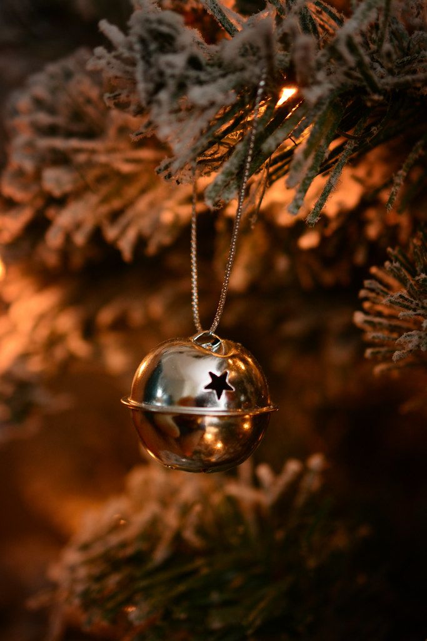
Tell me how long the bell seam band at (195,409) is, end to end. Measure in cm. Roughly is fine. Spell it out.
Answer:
four centimetres
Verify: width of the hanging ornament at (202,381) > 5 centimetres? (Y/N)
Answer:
N
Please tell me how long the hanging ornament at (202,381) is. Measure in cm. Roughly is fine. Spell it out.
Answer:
eleven centimetres
